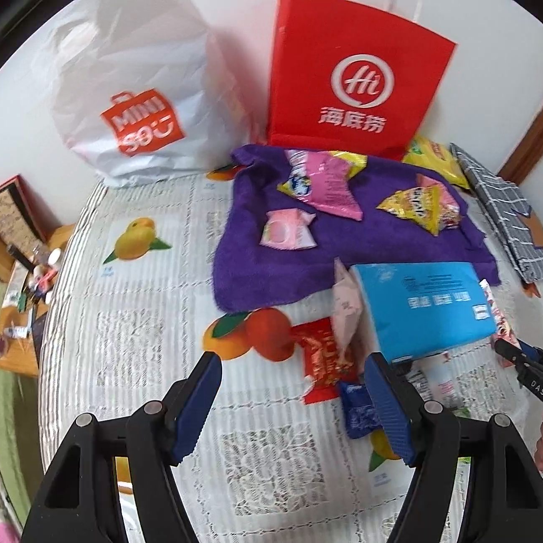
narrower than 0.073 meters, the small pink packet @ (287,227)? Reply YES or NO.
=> YES
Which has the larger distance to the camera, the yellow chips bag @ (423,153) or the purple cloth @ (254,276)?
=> yellow chips bag
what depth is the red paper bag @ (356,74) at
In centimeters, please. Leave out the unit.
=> 23.6
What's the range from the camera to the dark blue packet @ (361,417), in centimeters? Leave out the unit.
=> 18.7
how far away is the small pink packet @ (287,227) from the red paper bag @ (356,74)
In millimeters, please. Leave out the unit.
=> 233
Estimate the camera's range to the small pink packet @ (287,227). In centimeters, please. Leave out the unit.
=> 25.3
